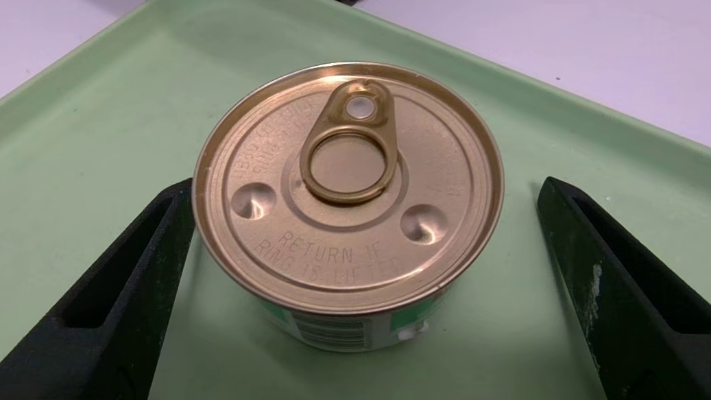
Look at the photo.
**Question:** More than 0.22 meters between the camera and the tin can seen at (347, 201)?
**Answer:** no

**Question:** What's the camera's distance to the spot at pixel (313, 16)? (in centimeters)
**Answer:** 17.9 centimeters

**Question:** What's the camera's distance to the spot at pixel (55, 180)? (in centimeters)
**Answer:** 14.6 centimeters

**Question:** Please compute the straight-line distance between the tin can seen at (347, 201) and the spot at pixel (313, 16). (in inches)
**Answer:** 4.4 inches

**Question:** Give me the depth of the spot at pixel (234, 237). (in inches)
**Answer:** 3.7 inches

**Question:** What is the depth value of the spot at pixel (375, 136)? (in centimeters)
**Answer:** 10.4 centimeters

